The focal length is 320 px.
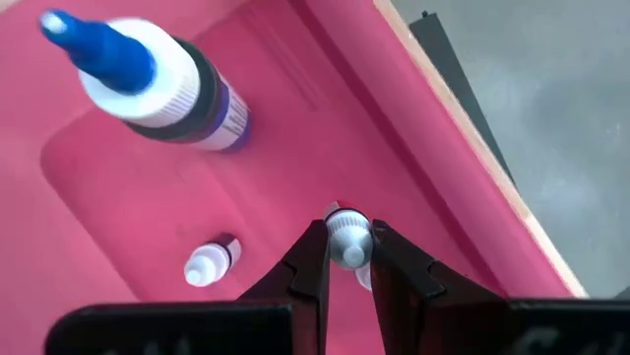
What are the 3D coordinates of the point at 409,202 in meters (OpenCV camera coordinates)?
(0.051, 0.014, 0.183)

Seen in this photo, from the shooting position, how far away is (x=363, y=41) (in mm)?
149

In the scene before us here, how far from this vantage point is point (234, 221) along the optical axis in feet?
0.594

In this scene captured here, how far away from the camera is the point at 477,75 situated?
1012 millimetres

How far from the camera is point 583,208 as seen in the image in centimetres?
104.1

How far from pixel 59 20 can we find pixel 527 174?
120.8cm

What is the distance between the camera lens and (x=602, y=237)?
1047 millimetres

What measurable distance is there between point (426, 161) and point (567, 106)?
117.0 centimetres

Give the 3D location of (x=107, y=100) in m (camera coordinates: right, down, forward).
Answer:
(-0.056, -0.021, 0.083)

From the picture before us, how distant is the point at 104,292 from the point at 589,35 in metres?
1.409

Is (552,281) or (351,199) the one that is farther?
(351,199)

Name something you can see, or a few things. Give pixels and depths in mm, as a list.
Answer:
- small bottle (348, 240): 96 mm
- blue-capped bottle (163, 85): 85 mm

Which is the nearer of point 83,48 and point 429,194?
point 83,48

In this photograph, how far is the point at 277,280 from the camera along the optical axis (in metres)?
0.065

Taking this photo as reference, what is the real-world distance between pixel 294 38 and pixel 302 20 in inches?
0.42

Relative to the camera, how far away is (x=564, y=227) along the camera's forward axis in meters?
1.039

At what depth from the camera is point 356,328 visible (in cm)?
18.5
